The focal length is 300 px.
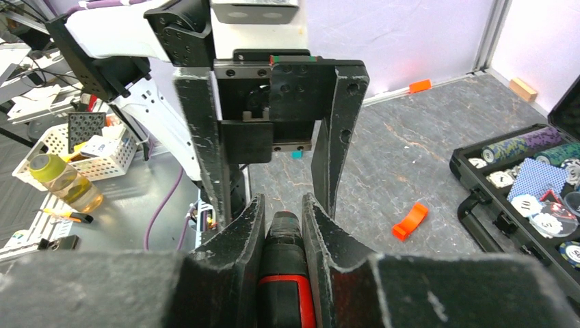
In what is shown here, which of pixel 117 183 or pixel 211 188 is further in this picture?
pixel 117 183

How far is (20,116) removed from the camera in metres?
1.131

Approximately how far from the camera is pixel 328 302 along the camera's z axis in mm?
69

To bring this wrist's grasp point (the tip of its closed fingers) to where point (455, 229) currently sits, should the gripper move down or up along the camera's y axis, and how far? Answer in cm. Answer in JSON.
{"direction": "down", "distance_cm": 10.3}

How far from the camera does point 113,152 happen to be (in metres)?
0.782

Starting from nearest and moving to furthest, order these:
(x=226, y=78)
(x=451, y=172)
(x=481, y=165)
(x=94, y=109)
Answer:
(x=226, y=78), (x=481, y=165), (x=451, y=172), (x=94, y=109)

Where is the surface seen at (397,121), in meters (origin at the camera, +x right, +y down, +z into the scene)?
(0.279, -0.112, 0.758)

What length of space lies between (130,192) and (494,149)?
84.6 cm

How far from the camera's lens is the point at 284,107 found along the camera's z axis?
0.204 metres

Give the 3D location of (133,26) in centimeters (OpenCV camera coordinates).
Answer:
(-16.6, -14.9, 31.4)

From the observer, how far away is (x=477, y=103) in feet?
2.444

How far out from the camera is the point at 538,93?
28.09 inches

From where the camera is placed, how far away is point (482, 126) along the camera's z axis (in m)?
0.691

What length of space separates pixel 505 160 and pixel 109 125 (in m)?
1.020

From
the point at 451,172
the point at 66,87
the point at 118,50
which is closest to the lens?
the point at 118,50

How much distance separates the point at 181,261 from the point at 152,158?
0.897m

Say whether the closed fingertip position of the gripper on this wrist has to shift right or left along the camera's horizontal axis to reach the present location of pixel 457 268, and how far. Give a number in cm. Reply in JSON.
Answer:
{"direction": "right", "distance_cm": 2.1}

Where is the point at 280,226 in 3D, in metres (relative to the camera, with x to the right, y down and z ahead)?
(-0.003, 0.026, 0.124)

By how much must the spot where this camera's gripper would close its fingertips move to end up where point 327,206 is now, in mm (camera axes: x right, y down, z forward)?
(28, 12, 56)

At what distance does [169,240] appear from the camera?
652mm

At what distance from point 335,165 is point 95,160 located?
79.2cm

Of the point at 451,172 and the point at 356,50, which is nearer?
the point at 451,172

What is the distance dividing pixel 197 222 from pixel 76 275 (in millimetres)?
676

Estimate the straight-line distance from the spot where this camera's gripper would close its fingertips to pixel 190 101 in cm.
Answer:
8.1

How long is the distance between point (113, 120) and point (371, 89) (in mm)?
784

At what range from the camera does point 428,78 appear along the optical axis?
34.95 inches
